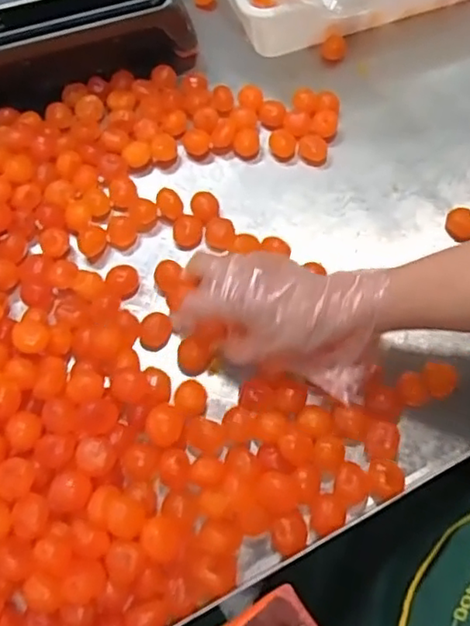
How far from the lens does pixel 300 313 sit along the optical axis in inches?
19.32

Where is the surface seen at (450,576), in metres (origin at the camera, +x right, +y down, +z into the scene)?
(0.152, 0.181, 0.461)

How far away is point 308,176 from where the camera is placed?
2.116 ft

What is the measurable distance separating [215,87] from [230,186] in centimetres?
12.4

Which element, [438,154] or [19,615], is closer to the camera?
[19,615]

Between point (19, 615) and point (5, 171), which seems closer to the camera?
point (19, 615)

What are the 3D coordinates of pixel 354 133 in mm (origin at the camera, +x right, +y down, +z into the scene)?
(135, -204, 661)

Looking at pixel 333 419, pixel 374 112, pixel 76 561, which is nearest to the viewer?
pixel 76 561

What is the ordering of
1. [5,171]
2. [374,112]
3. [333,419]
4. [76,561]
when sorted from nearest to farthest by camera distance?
[76,561]
[333,419]
[5,171]
[374,112]

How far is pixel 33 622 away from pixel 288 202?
0.425 meters

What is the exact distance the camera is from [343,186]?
2.112ft

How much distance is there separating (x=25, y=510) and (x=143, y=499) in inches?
3.56

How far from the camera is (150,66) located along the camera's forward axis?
69.3 centimetres

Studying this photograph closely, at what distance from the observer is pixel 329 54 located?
2.271 feet

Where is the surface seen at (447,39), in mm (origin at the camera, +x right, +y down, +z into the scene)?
(265, -339, 711)

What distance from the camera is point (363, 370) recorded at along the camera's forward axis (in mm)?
505

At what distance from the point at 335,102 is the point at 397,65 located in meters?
0.119

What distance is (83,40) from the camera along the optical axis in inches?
23.96

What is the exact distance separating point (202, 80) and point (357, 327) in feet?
1.178

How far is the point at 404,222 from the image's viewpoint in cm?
63.0

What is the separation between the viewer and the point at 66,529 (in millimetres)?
503

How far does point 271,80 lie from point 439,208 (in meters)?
0.239

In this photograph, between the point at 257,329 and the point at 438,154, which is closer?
the point at 257,329
